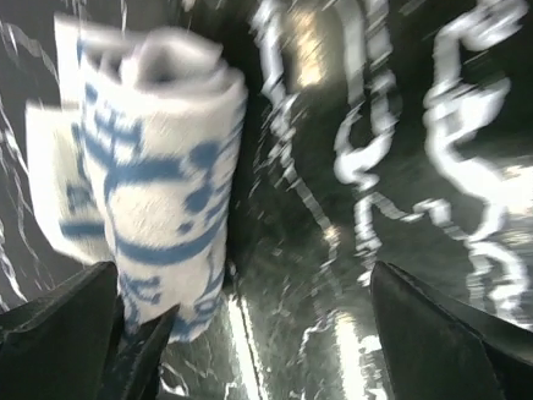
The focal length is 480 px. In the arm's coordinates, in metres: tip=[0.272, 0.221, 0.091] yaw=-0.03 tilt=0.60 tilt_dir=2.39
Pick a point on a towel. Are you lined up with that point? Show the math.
Towel: at (133, 160)
Going straight down, the gripper lands at: (329, 177)
Error right in the picture ≈ -0.056 m
Error up in the picture ≈ 0.020 m
Picture right, in the arm's axes = (cos(yaw), sin(yaw)) = (cos(-0.03), sin(-0.03)) = (1.000, -0.030)
Picture up, in the arm's axes = (-sin(yaw), cos(yaw)) = (0.030, 1.000)
Move = error right · picture right + error up · picture up = -0.056 · (1.000, -0.030) + 0.020 · (0.030, 1.000) = (-0.055, 0.022) m
Goal = tip + move = (0.272, 0.221) + (-0.055, 0.022) = (0.217, 0.243) m
Distance to move = √((-0.055)² + 0.022²) = 0.059 m
Lined up (within 0.02 m)? 0.059 ≥ 0.02, so no
